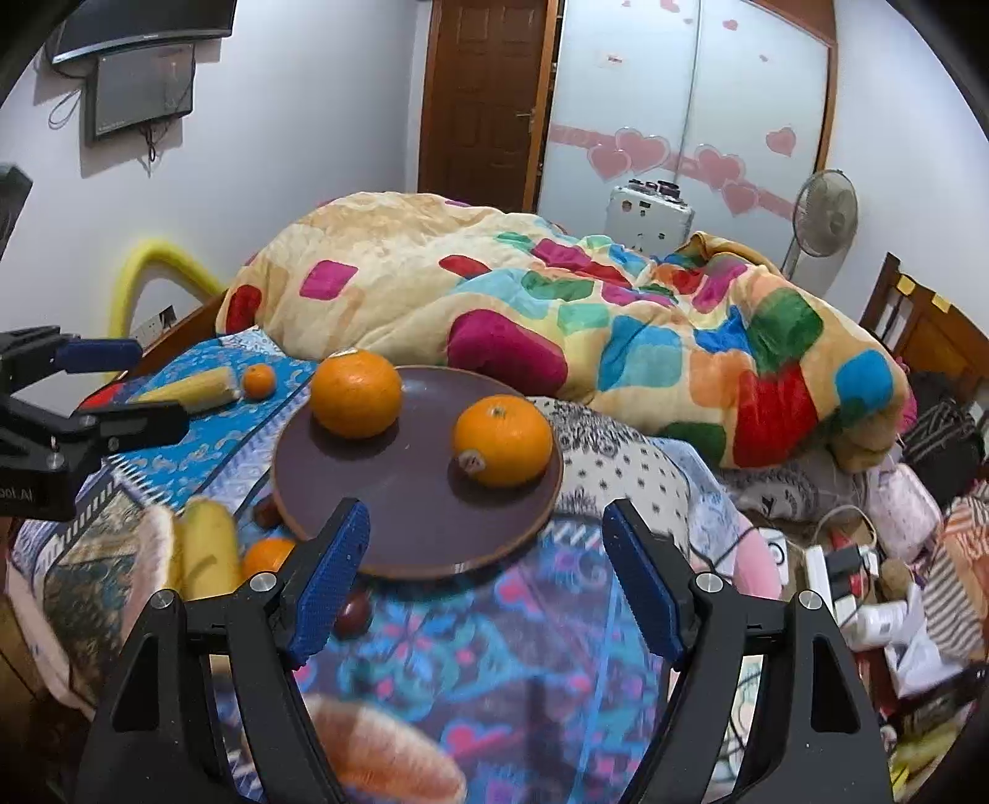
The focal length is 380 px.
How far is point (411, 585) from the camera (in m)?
0.193
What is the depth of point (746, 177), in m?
1.317
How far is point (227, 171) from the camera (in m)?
1.013
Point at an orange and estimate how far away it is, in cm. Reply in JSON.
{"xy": [502, 439], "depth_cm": 22.1}
